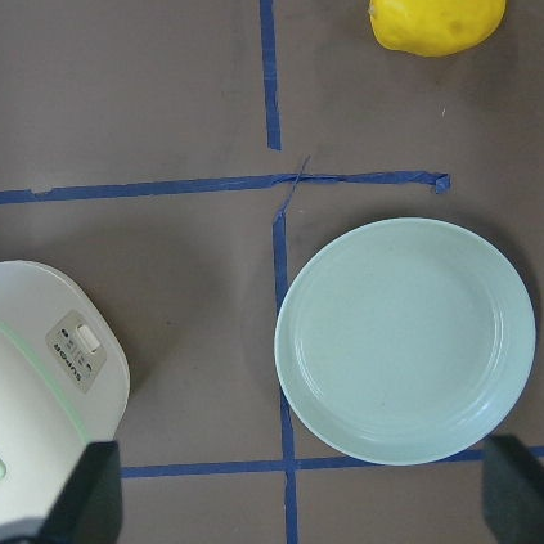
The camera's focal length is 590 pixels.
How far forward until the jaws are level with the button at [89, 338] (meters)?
The fingertips would come level with the button at [89, 338] after a forward move of 0.241 m.
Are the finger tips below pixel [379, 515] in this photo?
No.
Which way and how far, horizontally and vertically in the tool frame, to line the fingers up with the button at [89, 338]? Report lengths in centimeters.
To line the gripper up with the button at [89, 338] in its own frame, it should move 12.4 cm to the left and 3.4 cm down.
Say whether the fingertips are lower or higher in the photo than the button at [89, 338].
In the photo, the fingertips appear lower than the button at [89, 338].
